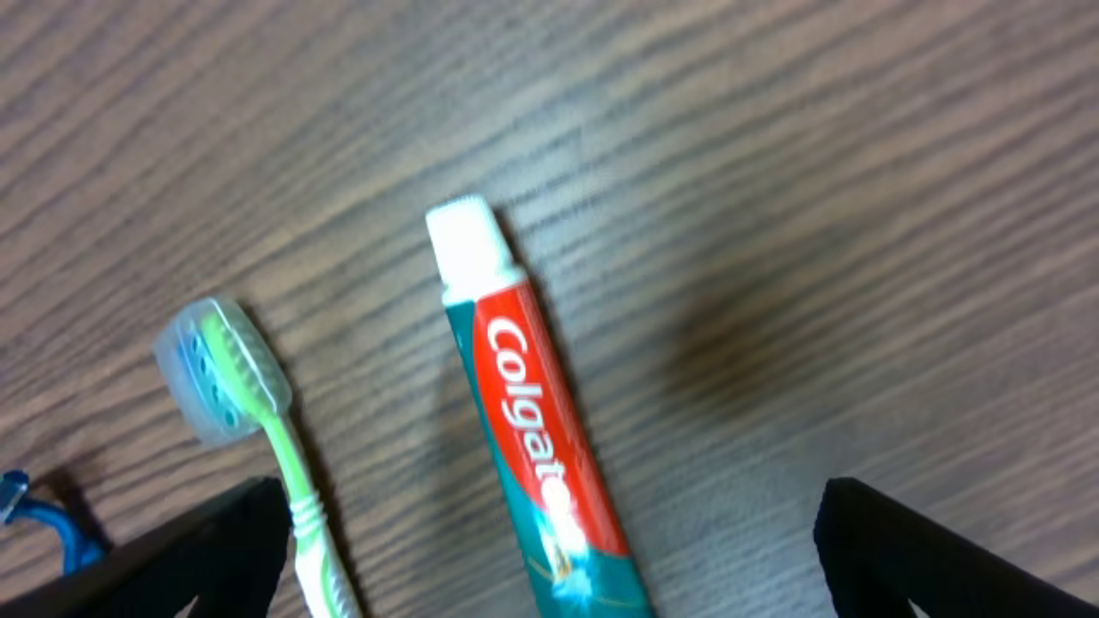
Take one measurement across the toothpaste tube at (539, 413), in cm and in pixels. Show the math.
Actual size ≈ 2.2 cm
Edge pixels: (486, 434), (573, 401)
Size in pixels = √((573 - 486)² + (434 - 401)²) = 93 px
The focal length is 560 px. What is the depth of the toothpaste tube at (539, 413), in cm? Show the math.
Depth = focal length × actual size / size in pixels = 560 × 2.2 / 93 = 13.2 cm
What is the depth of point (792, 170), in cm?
13.5
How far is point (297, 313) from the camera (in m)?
0.156
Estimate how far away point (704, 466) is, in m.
0.143
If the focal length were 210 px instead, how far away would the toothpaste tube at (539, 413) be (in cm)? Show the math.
Depth = focal length × actual size / size in pixels = 210 × 2.2 / 93 = 5.0 cm
